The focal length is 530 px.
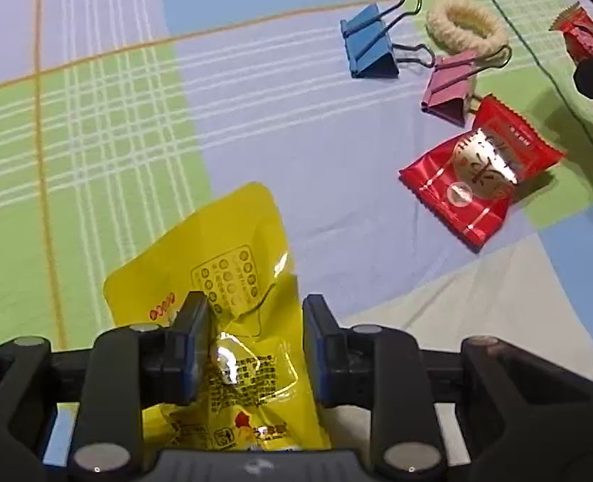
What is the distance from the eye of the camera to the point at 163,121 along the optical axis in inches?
9.68

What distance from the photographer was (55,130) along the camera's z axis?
23.6cm

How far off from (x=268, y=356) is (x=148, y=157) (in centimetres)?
12.7

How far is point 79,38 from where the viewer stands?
0.262 metres

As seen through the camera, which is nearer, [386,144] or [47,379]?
[47,379]

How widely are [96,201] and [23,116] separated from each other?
6.7cm

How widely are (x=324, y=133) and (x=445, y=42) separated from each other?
0.104 m

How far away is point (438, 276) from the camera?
0.231m

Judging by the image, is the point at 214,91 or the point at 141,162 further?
the point at 214,91

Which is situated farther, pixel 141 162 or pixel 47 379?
pixel 141 162

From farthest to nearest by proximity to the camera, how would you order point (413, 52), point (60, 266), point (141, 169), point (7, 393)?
point (413, 52), point (141, 169), point (60, 266), point (7, 393)

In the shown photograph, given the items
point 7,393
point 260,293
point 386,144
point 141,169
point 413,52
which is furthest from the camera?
point 413,52

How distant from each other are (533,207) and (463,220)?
0.047 m

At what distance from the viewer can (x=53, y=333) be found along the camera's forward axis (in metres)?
0.197

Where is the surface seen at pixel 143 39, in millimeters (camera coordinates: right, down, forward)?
(-84, -110, 267)

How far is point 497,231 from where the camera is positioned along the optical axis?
245 mm

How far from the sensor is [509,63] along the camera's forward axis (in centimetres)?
29.8

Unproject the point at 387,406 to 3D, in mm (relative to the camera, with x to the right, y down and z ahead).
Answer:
(14, 26, 79)

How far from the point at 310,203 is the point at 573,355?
0.145 meters

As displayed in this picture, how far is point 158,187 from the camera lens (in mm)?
231

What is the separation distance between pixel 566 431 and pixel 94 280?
18.9 centimetres

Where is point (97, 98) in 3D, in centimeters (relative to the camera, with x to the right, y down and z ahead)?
(-10.0, -7.1, 24.7)

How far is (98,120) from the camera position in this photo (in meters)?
0.241
